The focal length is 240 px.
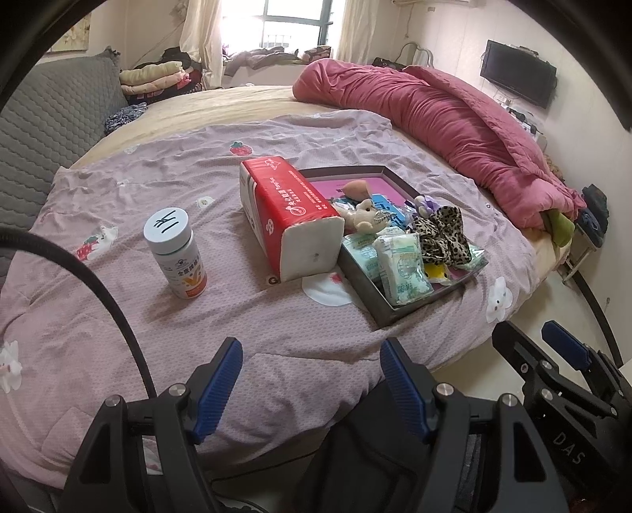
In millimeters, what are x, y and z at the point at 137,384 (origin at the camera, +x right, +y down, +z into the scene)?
(-182, 113, 184)

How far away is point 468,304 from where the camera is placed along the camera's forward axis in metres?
0.307

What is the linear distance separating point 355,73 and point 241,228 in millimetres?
1081

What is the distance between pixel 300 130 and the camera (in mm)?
641

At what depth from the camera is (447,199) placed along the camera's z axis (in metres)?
0.474

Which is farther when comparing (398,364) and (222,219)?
(222,219)

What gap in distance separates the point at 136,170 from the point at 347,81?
99.0 cm

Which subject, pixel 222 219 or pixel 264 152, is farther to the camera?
pixel 264 152

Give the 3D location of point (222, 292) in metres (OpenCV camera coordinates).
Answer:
(-0.109, 0.020, 0.277)

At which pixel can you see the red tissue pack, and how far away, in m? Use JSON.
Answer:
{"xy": [288, 217], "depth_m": 0.238}

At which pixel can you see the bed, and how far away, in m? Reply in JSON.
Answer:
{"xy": [245, 103], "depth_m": 0.924}

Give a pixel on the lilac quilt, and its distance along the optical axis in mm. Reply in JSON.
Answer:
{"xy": [138, 190], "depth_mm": 400}

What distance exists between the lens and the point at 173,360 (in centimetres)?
20.8

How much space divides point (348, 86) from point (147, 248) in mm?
1105

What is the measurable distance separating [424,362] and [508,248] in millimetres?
355

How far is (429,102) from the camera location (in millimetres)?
649

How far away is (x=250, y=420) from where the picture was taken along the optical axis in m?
0.203

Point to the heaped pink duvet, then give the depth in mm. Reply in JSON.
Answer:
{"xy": [454, 118], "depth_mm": 586}

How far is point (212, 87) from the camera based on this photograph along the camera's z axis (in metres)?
1.657

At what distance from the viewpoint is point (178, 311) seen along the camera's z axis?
0.812 feet

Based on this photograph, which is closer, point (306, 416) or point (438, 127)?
point (306, 416)

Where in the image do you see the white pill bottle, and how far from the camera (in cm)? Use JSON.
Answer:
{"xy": [176, 253], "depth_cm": 21.0}
